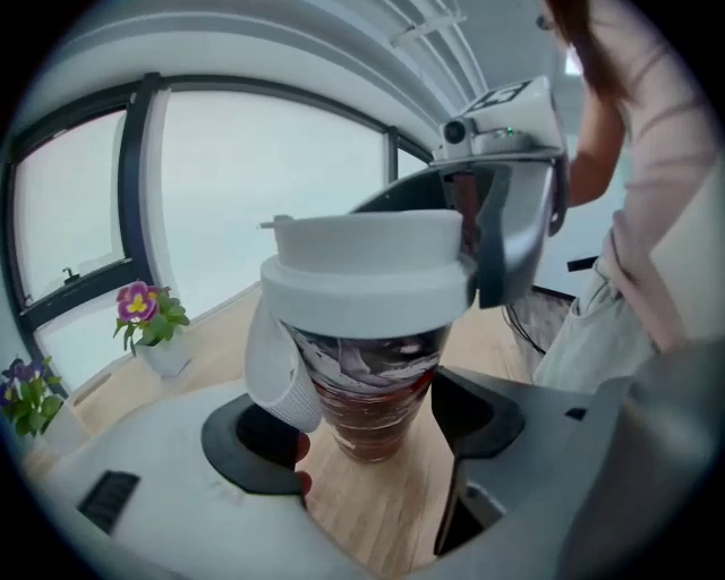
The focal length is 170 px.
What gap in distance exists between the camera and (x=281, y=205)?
830mm

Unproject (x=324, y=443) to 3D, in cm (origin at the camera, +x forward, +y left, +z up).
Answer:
(13.6, 4.1, -15.9)

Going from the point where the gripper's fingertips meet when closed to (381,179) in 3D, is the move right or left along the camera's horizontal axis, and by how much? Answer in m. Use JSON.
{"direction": "right", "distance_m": 0.130}

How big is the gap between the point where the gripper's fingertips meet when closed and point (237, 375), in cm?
23.1

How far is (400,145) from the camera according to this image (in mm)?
1285

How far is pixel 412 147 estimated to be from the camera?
1409mm

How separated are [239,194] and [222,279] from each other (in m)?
0.422

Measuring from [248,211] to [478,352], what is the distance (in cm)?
102.1

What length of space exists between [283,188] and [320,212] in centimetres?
26.8

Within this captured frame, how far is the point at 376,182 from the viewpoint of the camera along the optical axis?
4.270 ft

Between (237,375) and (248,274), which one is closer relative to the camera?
(237,375)

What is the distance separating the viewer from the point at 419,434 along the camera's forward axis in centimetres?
14.0

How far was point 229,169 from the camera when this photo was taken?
0.571 m

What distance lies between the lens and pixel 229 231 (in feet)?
2.190

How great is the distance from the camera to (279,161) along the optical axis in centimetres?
72.9

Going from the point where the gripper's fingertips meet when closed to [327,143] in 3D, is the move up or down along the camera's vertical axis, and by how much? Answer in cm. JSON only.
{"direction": "up", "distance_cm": 98.8}

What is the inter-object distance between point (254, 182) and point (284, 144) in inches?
11.20

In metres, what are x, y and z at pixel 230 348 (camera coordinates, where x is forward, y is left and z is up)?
(0.255, 0.245, -0.111)

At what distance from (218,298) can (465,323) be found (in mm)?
1004

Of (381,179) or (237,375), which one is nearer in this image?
(237,375)

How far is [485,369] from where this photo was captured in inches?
8.43

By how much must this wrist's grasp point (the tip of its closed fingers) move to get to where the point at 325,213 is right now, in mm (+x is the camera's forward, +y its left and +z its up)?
(931, 263, 535)

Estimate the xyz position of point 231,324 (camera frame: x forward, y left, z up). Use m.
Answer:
(0.323, 0.300, -0.083)

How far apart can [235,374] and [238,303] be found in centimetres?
28.7

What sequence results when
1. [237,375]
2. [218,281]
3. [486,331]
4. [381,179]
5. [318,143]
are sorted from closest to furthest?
[237,375] < [486,331] < [218,281] < [318,143] < [381,179]

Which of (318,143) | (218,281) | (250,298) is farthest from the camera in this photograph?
(318,143)

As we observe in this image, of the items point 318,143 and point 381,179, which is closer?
point 318,143
